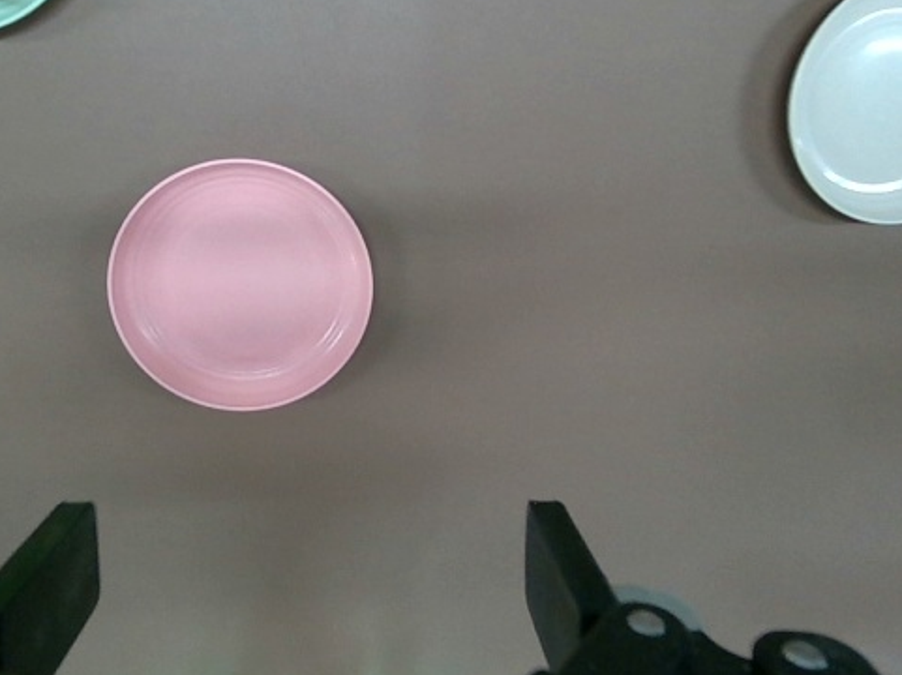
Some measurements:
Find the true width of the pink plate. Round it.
Approx. 20 centimeters
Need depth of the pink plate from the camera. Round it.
Approx. 56 centimeters
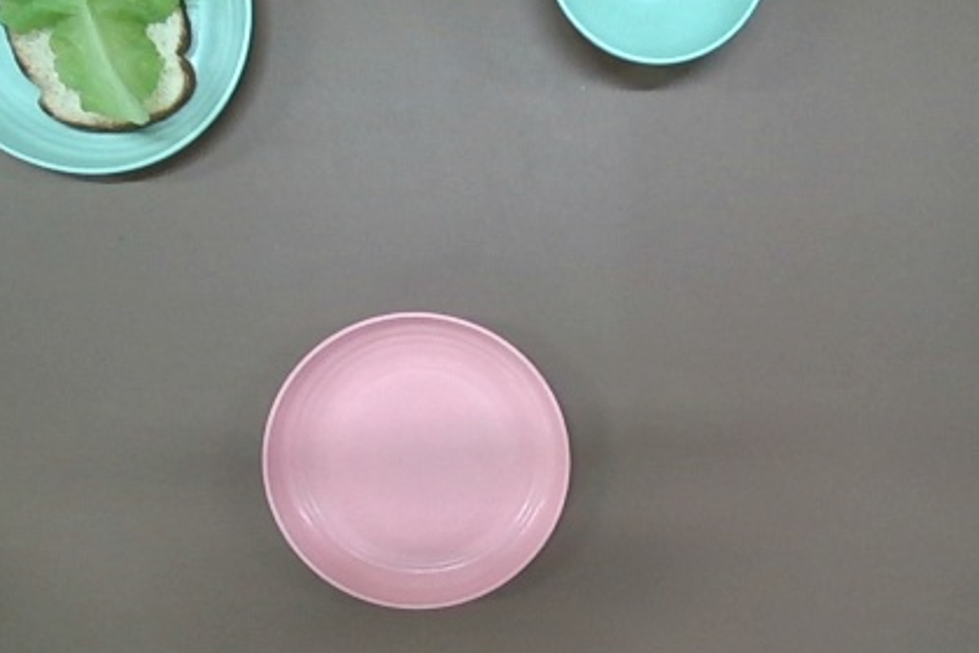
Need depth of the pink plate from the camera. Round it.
Approx. 61 centimeters
